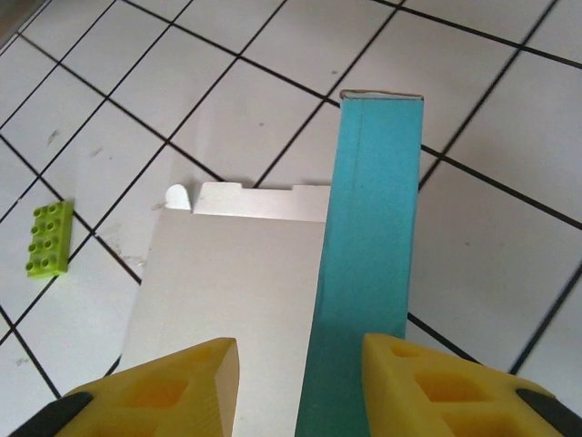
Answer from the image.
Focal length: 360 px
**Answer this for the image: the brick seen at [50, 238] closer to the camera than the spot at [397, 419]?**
No

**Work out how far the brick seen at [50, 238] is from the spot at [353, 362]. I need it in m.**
Approx. 0.297 metres

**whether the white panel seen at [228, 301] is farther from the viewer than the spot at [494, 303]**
Yes

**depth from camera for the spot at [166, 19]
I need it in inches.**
Approx. 14.5 inches

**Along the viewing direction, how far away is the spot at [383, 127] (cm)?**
Approx. 11.5 centimetres

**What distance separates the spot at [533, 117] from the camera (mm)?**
Approx. 232 millimetres

